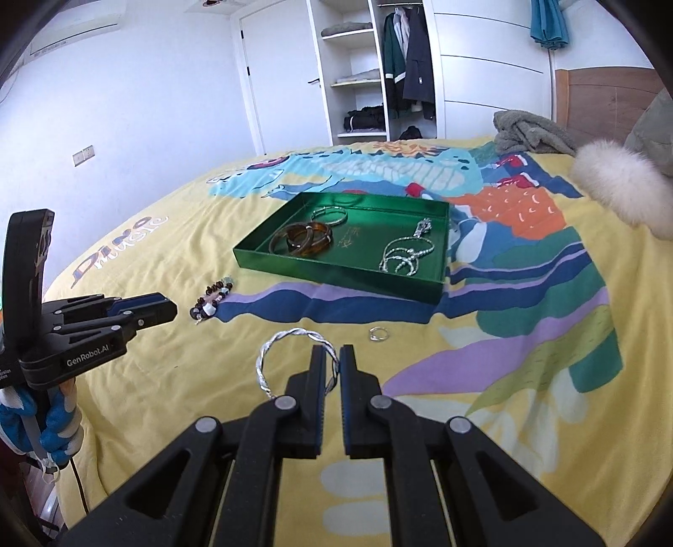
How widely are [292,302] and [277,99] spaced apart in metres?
2.489

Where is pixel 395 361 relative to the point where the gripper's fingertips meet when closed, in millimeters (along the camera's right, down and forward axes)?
(57, 37, 102)

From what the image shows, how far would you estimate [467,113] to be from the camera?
109.7 cm

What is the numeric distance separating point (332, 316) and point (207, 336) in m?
0.159

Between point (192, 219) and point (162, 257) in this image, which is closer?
point (162, 257)

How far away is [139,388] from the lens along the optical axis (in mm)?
234

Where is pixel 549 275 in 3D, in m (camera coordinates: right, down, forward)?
(0.263, -0.010, 0.232)

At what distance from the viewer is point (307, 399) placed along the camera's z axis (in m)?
0.083

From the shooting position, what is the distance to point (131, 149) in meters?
1.253

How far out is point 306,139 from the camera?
217.7cm

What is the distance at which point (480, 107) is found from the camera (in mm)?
1039

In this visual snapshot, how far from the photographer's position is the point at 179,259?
44.7 cm

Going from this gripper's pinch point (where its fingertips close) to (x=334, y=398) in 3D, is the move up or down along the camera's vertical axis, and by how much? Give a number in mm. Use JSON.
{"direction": "down", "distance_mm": 68}

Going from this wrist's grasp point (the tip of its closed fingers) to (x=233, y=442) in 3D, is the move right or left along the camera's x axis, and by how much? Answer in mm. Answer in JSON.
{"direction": "left", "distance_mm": 31}

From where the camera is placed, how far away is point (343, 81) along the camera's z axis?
52.89 inches

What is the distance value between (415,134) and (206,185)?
1381 mm

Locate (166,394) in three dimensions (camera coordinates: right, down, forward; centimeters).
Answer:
(-18.9, 12.6, 22.8)

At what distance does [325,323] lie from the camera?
0.930 feet

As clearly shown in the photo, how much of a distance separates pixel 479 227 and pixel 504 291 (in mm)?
130

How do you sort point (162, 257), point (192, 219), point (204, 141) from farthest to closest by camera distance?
point (204, 141), point (192, 219), point (162, 257)

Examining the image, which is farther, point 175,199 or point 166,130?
point 166,130

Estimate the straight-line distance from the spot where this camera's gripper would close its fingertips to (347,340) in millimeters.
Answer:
134

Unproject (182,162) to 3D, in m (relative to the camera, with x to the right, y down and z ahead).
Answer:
(-1.258, -1.013, 1.722)

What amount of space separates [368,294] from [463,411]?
174 mm

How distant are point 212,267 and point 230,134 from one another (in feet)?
7.730

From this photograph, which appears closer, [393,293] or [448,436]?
[448,436]

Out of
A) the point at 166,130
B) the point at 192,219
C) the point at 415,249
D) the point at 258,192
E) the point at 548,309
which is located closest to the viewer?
the point at 548,309
